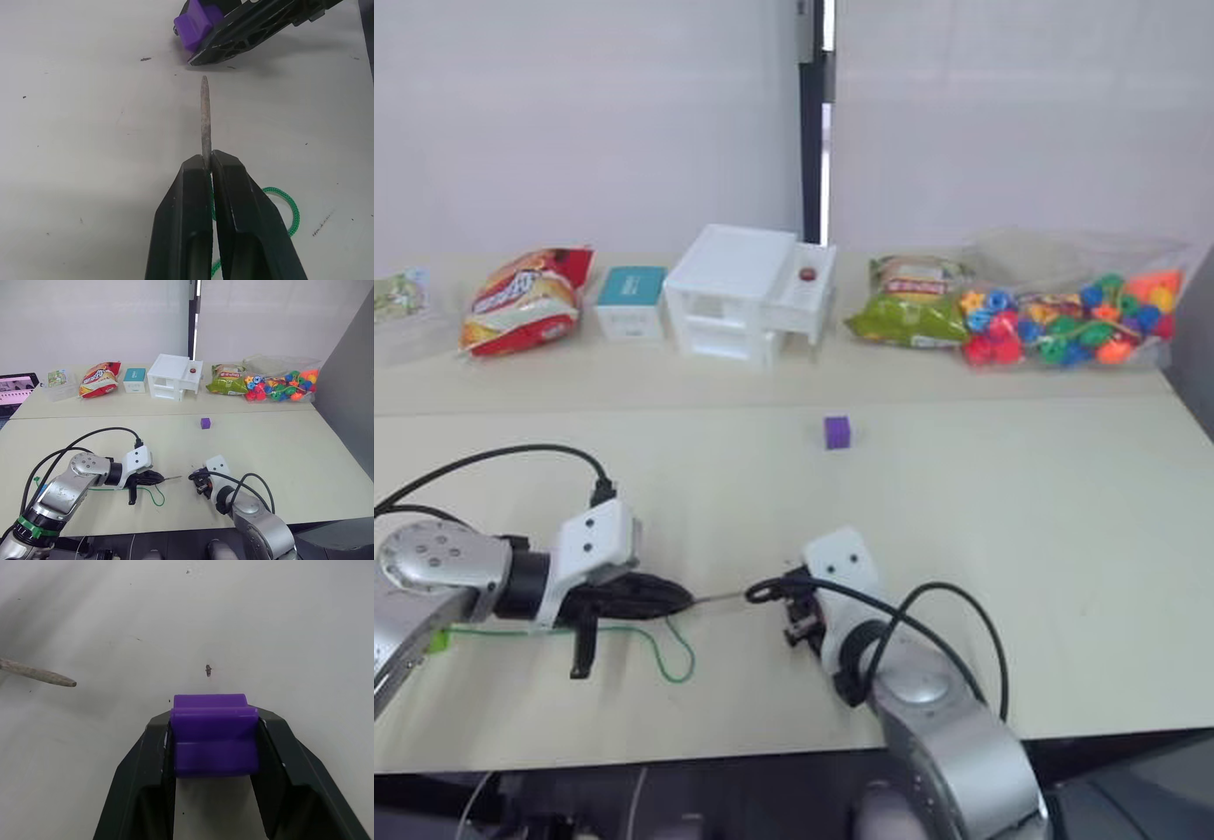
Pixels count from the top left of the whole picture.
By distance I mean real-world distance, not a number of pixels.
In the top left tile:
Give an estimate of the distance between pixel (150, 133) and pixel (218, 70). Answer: 7.3 cm
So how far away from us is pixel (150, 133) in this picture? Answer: 14.9 cm
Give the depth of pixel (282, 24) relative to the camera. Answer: 14.0 cm
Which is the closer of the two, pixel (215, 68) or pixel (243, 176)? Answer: pixel (243, 176)
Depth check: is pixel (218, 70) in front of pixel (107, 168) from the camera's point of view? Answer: no
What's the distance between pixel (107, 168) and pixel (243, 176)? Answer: 9.3 cm
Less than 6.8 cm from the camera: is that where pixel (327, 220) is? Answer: no
